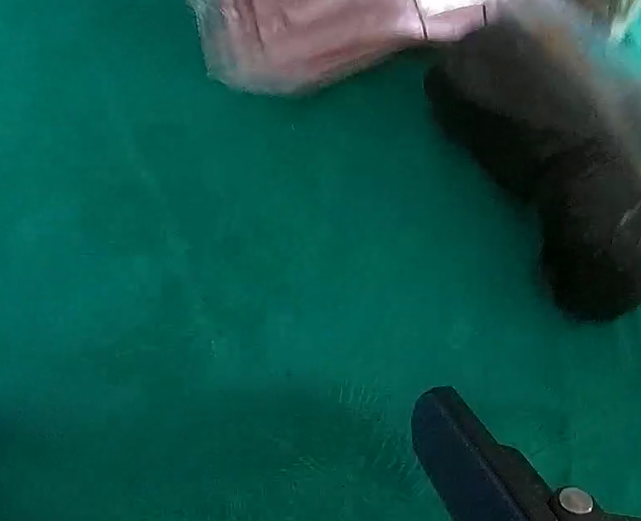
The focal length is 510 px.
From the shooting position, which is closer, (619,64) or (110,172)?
(110,172)

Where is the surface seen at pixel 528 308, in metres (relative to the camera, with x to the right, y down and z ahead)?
(0.063, 0.014, 0.143)

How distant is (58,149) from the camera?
0.397 feet

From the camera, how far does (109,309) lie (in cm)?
10.7

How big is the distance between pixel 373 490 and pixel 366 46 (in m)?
0.131

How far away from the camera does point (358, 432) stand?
0.112 meters

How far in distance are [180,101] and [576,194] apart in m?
0.121

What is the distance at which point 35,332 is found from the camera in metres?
0.099

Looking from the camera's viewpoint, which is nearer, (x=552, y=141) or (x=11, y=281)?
(x=11, y=281)

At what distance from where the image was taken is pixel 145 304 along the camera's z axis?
11.0cm

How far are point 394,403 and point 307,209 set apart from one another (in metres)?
0.054

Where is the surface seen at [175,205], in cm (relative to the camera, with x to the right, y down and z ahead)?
(-3.6, -1.4, 12.4)

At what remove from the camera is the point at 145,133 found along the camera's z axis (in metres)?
0.131

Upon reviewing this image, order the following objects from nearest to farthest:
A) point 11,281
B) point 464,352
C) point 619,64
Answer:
point 11,281 → point 464,352 → point 619,64

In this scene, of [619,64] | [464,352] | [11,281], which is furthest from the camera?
[619,64]

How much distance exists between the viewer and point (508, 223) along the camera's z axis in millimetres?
156

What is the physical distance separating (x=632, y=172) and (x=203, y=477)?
14.5 centimetres

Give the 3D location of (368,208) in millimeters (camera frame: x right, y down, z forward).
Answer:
(13, -14, 141)

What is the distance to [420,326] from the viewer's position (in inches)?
5.08

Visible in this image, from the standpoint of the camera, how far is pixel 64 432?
91mm

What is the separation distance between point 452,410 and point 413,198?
0.228ft

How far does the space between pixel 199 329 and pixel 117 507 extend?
4.3 centimetres
